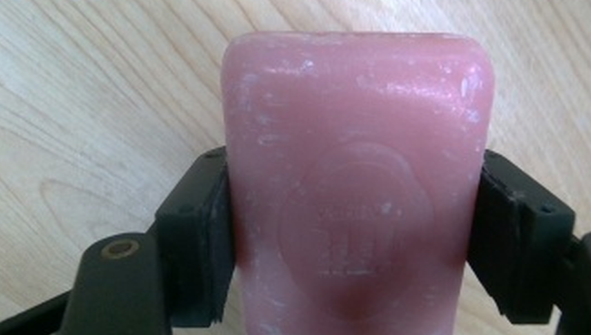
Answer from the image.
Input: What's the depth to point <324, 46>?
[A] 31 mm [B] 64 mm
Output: [B]
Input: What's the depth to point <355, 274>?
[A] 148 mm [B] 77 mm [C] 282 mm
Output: [B]
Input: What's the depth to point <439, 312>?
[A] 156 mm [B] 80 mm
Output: [B]
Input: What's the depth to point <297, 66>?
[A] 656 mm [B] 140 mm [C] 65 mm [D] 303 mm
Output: [C]
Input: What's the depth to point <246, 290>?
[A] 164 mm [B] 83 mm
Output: [B]
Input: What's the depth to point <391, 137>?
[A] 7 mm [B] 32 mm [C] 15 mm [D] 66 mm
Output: [D]
